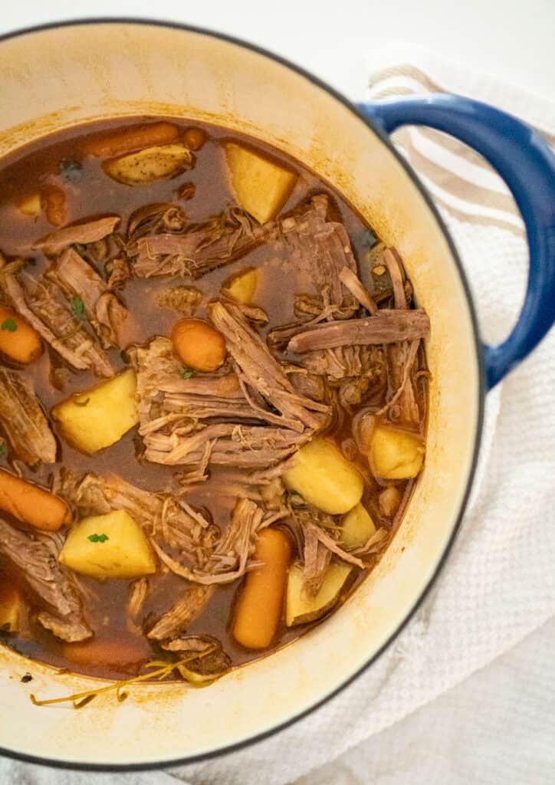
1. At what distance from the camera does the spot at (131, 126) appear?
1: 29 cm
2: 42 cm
2: 42 cm
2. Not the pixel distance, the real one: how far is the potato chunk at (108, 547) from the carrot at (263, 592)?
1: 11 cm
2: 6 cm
2: 6 cm
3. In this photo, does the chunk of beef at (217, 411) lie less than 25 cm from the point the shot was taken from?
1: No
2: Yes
1: No
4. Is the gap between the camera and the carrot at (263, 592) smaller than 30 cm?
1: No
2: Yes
1: No
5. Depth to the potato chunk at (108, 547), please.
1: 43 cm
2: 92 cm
1: 43 cm
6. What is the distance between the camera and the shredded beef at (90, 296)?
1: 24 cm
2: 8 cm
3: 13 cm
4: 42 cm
4: 42 cm
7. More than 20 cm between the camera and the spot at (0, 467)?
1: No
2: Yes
2: Yes
